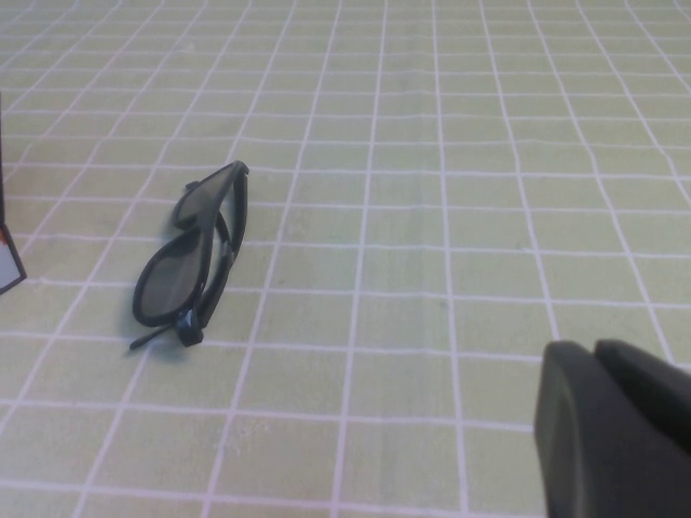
Operator: Which of the spot at pixel <319, 501> and the spot at pixel <401, 363> is at the front, depth-wise?
Robot: spot at pixel <319, 501>
Operator: I need to know if the spot at pixel <188, 290> is closer than 20 cm to the camera. Reply YES or NO.
Robot: NO
Operator: More than 65 cm between the camera and the spot at pixel <157, 503>? Reply YES or NO.
Robot: NO
